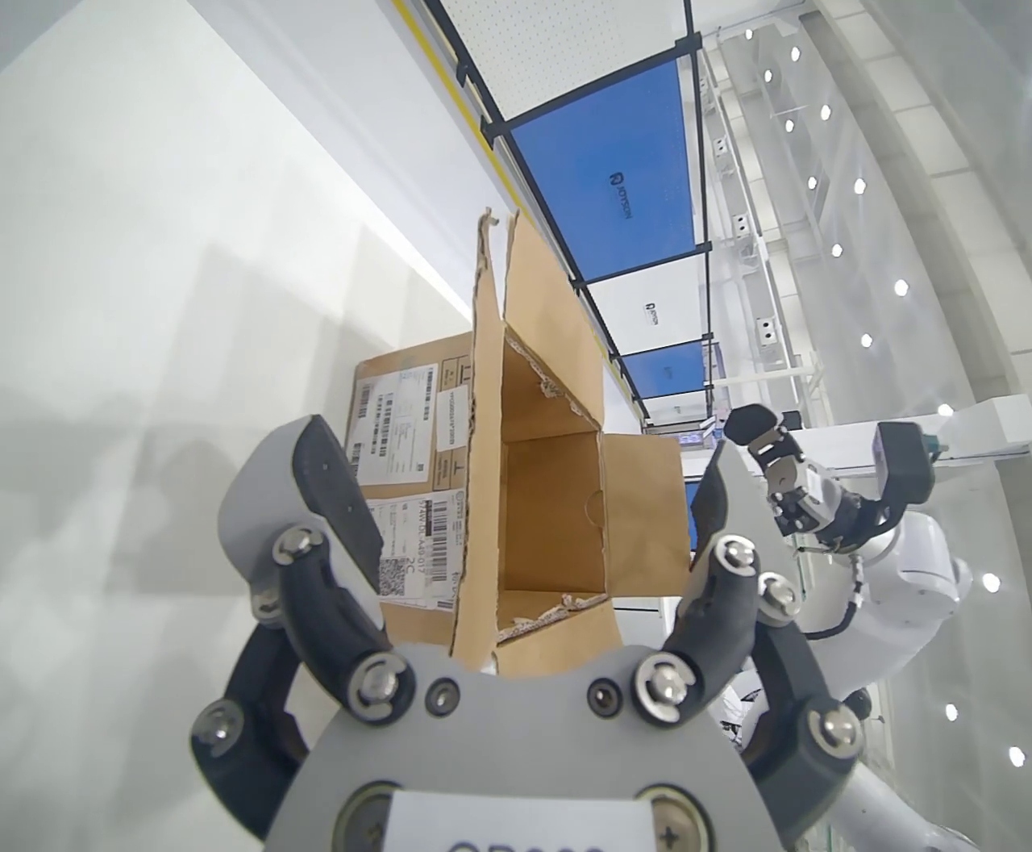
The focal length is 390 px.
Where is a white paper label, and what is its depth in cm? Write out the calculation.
Pixel: (392, 418)
Opposite edges: (386, 483), (394, 373)
Apparent size = √((394 − 386)² + (483 − 373)²) = 110 px
Real size ≈ 9.7 cm
Distance from the camera = focal length × real size / apparent size = 390 × 9.7 / 110 = 34.4 cm
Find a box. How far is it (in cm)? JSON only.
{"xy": [513, 515], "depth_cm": 57.5}
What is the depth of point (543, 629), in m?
0.296
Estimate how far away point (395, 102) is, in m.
1.464
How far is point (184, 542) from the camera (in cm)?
22.7
